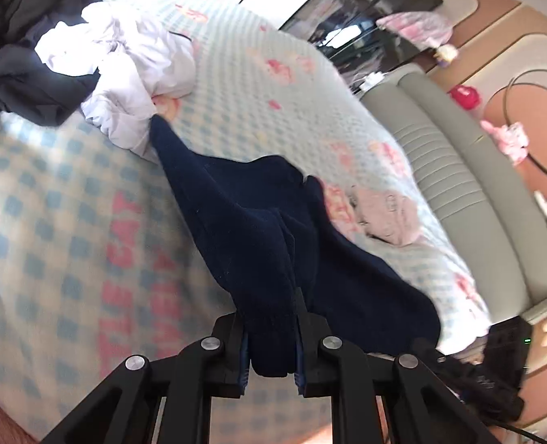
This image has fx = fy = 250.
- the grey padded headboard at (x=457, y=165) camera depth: 85.9cm
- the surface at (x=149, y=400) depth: 5.4cm
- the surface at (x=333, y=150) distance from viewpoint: 63.5cm
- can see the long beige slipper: false
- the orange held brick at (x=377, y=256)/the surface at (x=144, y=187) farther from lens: not in the image
